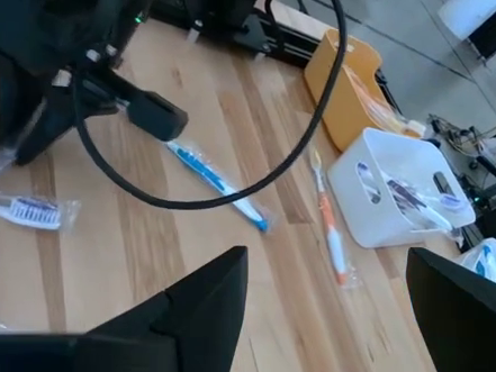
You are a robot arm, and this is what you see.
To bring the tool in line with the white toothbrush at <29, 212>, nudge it left.
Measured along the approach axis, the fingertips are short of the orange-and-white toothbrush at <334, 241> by 28.9 cm.
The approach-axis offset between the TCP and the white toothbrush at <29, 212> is 13.2 cm.
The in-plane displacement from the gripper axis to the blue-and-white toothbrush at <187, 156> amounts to 11.7 cm to the left and 3.2 cm down.
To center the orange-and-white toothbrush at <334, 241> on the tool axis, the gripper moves 3.7 cm to the right and 14.0 cm down.
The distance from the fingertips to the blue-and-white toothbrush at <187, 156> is 28.6 cm.
